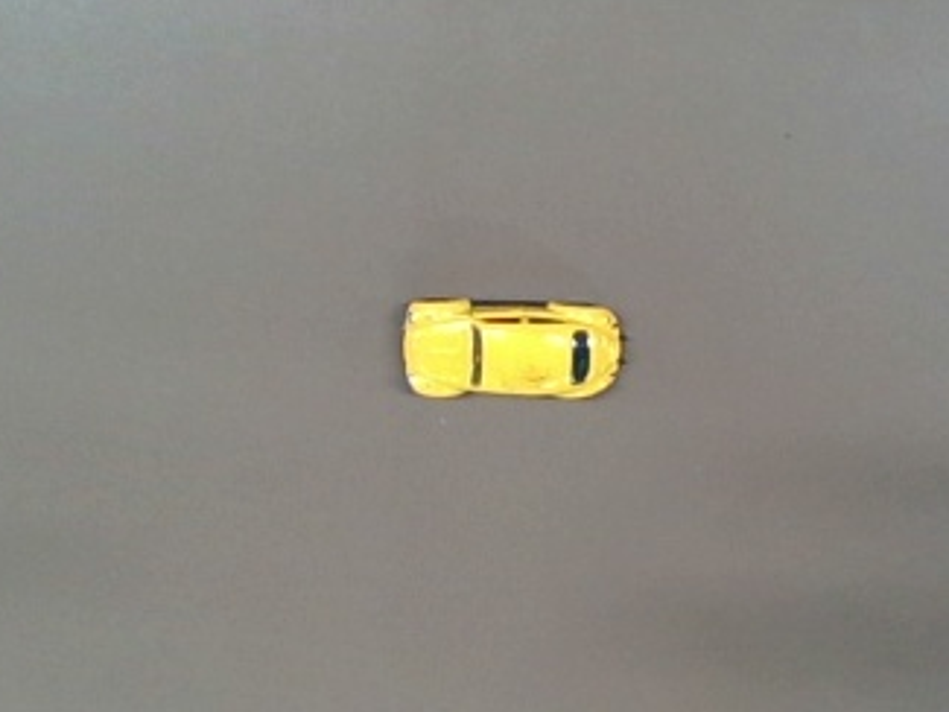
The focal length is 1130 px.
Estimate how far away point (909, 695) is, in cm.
61.6
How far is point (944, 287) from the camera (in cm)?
56.0
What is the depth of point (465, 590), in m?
0.605
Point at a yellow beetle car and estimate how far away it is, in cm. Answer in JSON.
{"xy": [494, 345], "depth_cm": 53.5}
